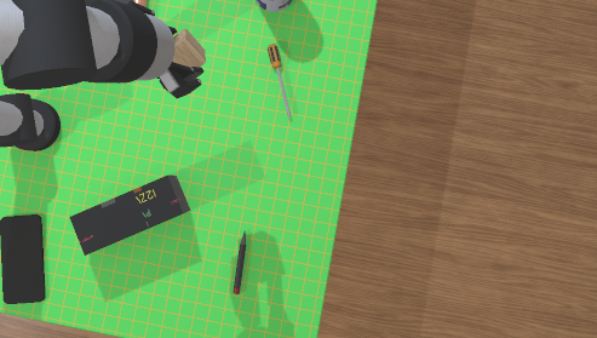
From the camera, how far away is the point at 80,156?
3.363 ft

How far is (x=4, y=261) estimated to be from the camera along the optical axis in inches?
39.70

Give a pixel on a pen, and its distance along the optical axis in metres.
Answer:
[240, 265], 1.027 metres

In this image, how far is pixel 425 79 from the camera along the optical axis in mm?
1805

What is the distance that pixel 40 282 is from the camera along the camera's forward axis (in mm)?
1011

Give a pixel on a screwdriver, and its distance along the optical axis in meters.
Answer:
(276, 66), 1.028 meters

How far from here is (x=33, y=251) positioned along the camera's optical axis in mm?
1011

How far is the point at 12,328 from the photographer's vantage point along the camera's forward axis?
1734mm

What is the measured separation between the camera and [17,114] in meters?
0.88

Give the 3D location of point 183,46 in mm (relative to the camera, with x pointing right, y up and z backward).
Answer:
(-128, 136, -686)

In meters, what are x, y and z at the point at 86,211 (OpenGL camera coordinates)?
(-0.318, -0.064, -0.927)

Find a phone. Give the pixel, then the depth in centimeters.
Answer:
(22, 259), 101.0 centimeters

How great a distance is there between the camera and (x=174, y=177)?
3.304 ft
